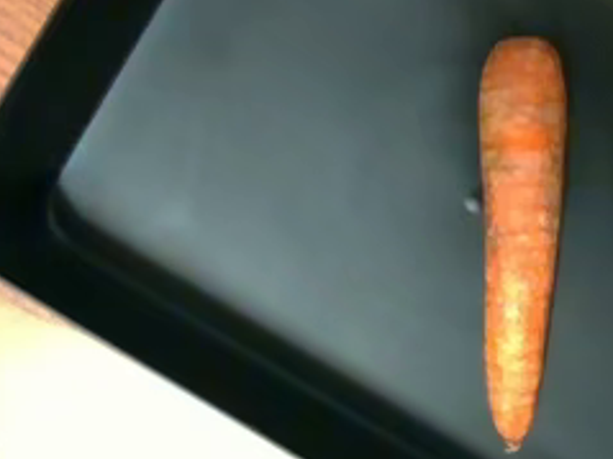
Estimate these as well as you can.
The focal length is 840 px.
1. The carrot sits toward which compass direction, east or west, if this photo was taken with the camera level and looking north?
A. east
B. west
A. east
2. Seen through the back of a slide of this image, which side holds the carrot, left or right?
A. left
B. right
A. left
